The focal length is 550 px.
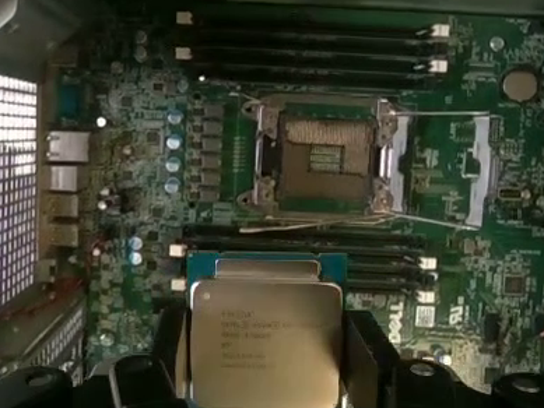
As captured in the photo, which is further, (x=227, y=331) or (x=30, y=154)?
(x=30, y=154)

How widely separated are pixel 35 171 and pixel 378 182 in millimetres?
202

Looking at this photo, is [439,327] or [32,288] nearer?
[32,288]

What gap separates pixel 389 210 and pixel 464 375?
118 millimetres

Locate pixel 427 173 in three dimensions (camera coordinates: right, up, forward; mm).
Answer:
(95, 19, 349)

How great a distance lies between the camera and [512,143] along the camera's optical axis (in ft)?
1.15

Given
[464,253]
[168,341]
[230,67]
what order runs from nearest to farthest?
[168,341] < [230,67] < [464,253]

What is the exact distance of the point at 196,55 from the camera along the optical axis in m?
0.33

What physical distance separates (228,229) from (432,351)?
0.15 metres

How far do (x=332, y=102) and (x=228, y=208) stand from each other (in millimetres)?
91

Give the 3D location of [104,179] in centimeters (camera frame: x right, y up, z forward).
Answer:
(-10.5, 1.5, 33.6)

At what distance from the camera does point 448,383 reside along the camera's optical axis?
0.10 m

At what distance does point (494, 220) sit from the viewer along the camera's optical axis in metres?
0.35

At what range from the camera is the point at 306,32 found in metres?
0.33

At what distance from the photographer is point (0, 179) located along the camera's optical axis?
24.2 centimetres

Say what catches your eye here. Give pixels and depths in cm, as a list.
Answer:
- cpu (265,352): 14.0 cm

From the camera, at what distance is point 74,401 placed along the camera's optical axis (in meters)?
0.10

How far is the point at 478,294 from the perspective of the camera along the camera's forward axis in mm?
360
